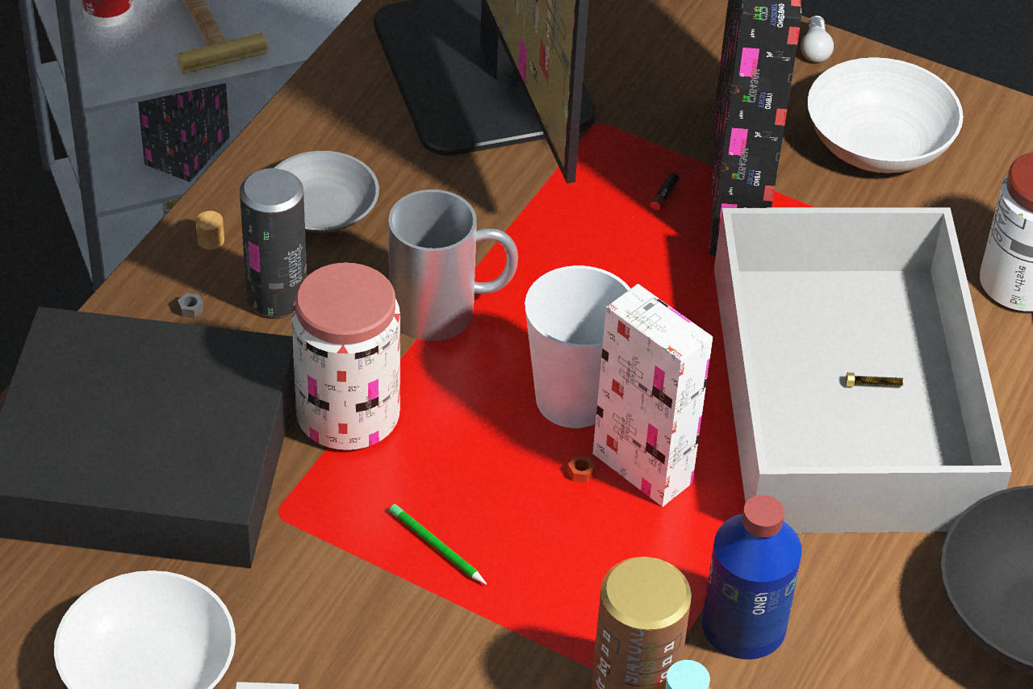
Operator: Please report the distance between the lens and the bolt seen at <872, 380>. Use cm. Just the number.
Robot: 206
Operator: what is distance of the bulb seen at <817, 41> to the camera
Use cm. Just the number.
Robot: 233
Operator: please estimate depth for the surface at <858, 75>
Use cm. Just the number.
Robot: 229
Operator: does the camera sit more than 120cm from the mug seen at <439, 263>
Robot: yep
